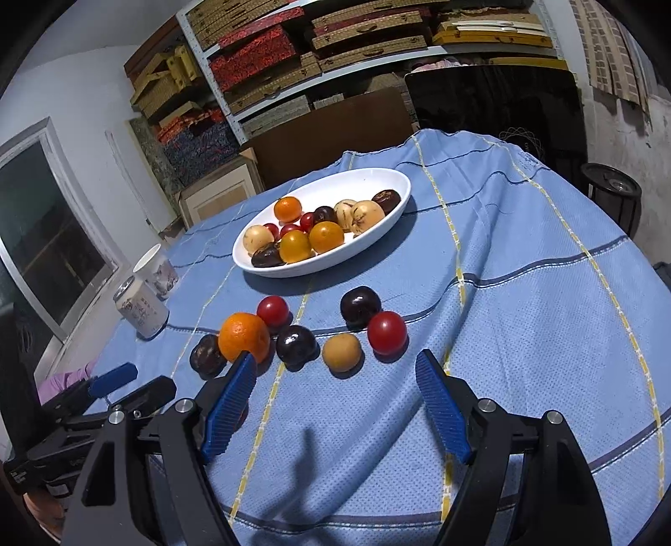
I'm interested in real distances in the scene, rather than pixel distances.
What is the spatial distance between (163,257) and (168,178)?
4.772ft

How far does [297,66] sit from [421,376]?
4.519 ft

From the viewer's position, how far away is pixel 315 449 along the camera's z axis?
0.145 meters

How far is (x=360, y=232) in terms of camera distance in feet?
0.892

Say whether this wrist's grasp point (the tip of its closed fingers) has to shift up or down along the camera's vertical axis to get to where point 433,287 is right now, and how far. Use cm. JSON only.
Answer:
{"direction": "up", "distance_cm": 3.5}

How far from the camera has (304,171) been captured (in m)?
1.259

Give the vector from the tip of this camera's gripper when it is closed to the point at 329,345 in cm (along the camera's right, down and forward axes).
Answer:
(-0.6, 0.4, 4.8)

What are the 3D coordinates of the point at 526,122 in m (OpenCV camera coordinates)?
(0.910, -0.783, 0.796)

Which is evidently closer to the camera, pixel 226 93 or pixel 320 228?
pixel 320 228

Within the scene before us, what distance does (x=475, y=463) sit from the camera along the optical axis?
0.050m

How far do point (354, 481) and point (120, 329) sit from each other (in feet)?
1.814

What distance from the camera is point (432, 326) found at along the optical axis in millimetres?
159

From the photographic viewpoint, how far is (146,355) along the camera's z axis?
0.298 metres

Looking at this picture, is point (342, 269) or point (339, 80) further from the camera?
point (339, 80)

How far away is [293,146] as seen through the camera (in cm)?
118.6

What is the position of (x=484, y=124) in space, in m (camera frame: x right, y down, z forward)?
(0.678, -0.746, 0.873)

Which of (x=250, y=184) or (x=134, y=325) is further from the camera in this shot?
(x=250, y=184)

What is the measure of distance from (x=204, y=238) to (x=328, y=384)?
54.1 cm

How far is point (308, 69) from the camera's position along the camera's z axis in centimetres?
91.6

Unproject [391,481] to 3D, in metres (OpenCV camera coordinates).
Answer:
(0.031, 0.111, 0.114)

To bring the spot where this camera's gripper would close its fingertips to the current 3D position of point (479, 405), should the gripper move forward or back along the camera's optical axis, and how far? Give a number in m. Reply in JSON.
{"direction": "back", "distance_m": 0.058}

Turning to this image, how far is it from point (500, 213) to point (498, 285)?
103mm

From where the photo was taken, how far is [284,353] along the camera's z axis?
19.2 centimetres

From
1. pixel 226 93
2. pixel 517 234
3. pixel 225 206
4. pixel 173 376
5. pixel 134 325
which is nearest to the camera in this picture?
pixel 517 234

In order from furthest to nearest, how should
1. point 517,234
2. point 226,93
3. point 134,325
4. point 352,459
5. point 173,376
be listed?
1. point 226,93
2. point 134,325
3. point 173,376
4. point 517,234
5. point 352,459

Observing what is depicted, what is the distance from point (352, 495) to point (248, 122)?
154.3 cm

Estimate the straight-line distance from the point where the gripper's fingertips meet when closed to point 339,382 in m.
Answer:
0.060
